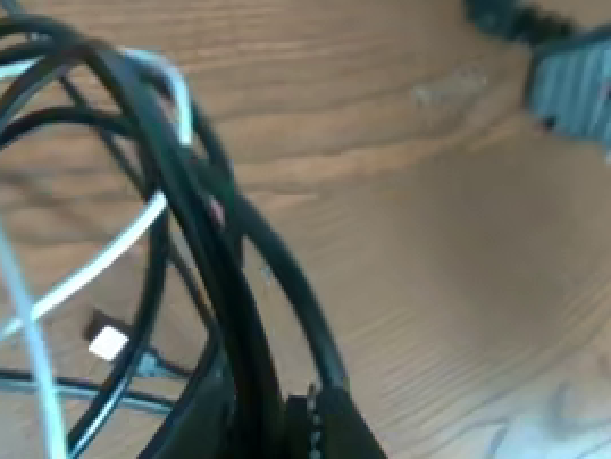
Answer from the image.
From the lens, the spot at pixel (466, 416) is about 478 mm away.
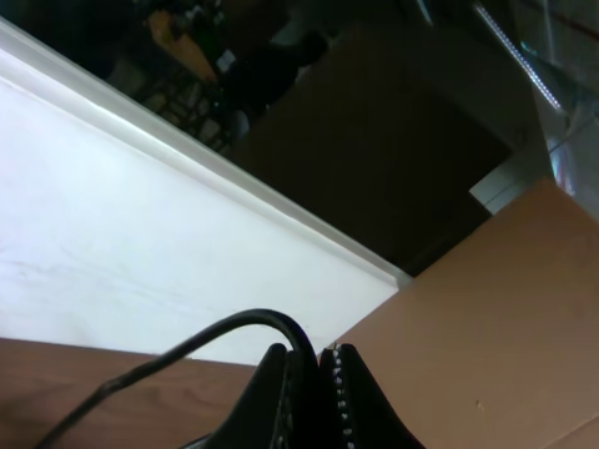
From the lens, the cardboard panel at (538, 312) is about 788 mm away.
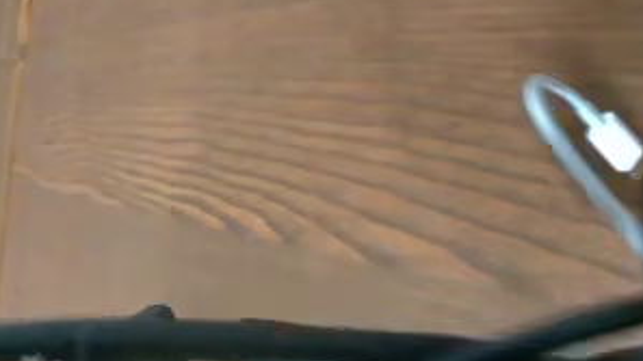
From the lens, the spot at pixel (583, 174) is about 263 mm away.
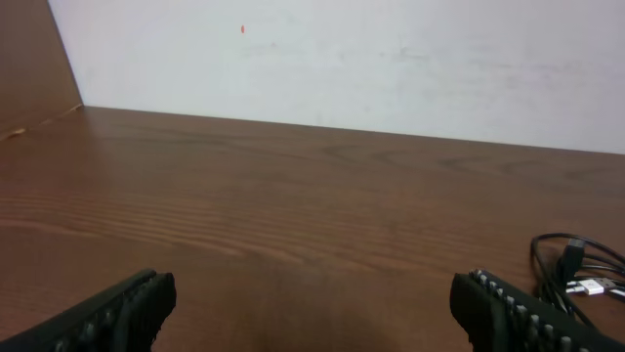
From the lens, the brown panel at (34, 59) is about 552 mm away.
